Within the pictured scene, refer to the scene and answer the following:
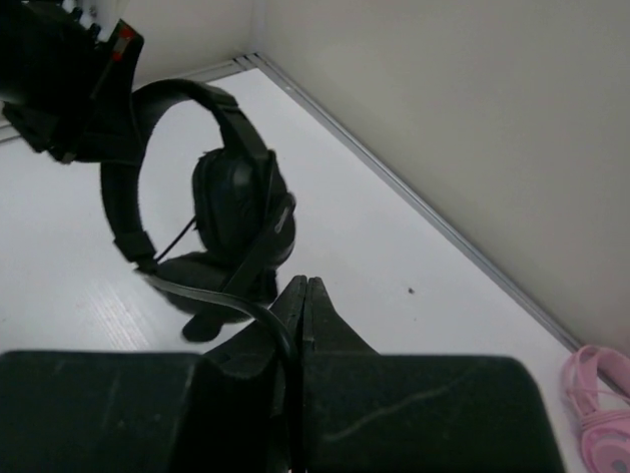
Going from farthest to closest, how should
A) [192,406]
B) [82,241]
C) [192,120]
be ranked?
[192,120] > [82,241] > [192,406]

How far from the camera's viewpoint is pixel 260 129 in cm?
75.6

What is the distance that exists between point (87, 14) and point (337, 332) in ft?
0.82

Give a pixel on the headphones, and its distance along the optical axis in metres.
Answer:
(233,197), 0.259 metres

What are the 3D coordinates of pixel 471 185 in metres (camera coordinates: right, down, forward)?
(0.276, -0.089, 0.686)

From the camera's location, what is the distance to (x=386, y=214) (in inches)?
28.10

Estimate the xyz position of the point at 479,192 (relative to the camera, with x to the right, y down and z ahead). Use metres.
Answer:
(0.288, -0.076, 0.681)

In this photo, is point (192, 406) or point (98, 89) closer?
point (192, 406)

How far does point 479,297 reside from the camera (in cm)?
66.1

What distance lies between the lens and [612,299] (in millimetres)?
594

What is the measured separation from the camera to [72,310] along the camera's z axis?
49.4 cm

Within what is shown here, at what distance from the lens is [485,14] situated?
1.771 ft

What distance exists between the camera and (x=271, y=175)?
271mm

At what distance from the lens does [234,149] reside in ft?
0.88

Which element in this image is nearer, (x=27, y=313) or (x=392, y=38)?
(x=27, y=313)

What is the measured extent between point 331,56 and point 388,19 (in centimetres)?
15.9

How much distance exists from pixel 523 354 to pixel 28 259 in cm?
73.2

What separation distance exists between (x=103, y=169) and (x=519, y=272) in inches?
26.24

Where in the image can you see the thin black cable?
(254, 311)
